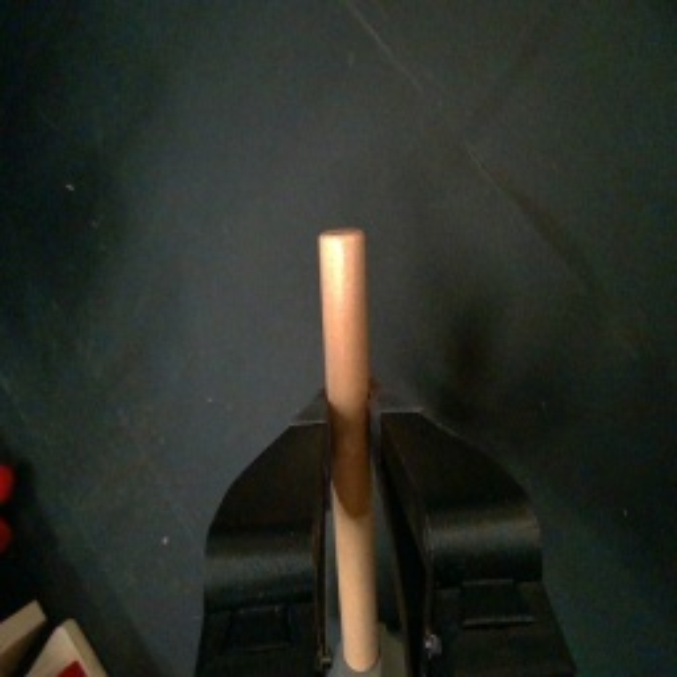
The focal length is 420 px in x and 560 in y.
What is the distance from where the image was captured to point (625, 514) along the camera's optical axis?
6.76 inches

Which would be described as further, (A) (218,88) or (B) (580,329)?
(A) (218,88)

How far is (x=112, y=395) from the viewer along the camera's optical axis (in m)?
0.249

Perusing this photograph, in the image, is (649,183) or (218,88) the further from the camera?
(218,88)

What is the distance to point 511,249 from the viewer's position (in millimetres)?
185

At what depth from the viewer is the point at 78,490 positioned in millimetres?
254

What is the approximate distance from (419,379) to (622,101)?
0.405 feet

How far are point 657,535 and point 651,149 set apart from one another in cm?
12.0

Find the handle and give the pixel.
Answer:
(345,371)

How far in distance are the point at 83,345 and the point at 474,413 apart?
23.2 cm

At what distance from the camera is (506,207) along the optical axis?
0.186 meters

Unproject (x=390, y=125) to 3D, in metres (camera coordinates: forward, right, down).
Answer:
(0.201, 0.024, -0.079)

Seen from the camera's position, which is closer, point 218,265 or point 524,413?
point 524,413

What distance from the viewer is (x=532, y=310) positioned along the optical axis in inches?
7.17

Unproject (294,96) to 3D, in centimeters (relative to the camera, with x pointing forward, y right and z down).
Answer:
(21.6, -2.4, -9.6)

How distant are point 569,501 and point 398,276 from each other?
0.347 ft

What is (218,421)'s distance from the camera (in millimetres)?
228

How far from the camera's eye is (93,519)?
0.822 ft
